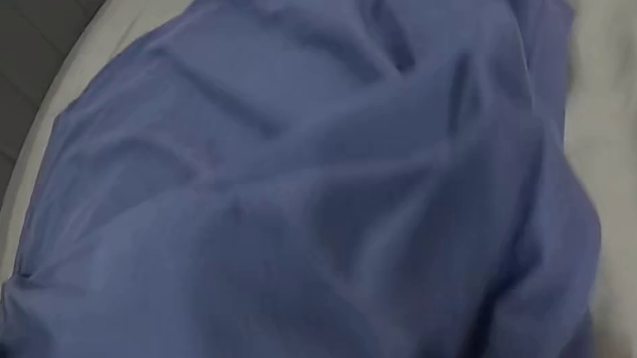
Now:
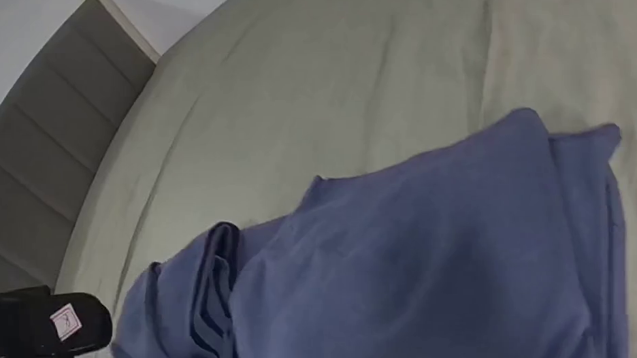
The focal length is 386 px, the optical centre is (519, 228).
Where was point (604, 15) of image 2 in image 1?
out of view
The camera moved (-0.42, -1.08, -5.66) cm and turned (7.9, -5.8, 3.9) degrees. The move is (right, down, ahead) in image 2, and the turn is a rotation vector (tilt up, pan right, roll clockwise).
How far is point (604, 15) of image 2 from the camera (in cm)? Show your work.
Match in image 1: out of view, so can't triangulate
Estimated depth ≈ 29.4 cm
